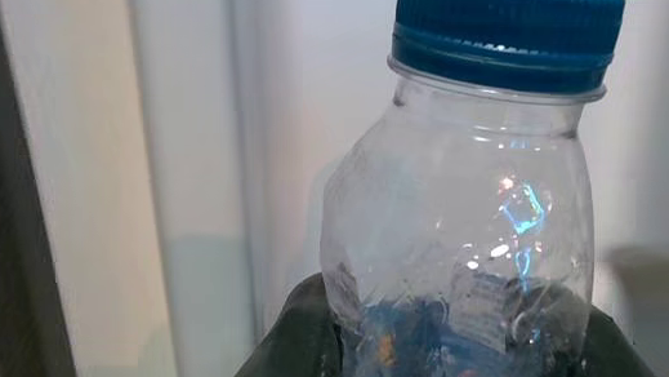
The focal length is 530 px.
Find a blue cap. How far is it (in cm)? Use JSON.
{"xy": [508, 12], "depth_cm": 6.1}
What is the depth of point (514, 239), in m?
0.07
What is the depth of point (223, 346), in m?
0.13
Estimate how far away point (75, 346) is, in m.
0.13
